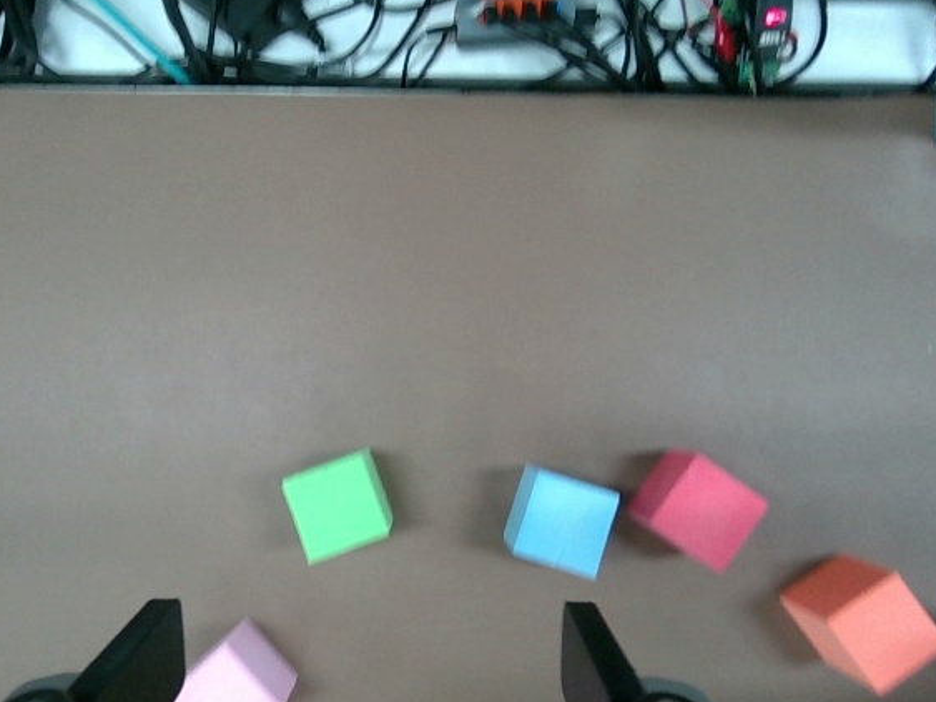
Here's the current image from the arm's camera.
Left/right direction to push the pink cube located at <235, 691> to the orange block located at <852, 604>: right.
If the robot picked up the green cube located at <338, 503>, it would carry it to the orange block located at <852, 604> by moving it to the right in the frame.
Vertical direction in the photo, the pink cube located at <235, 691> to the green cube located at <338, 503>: up.
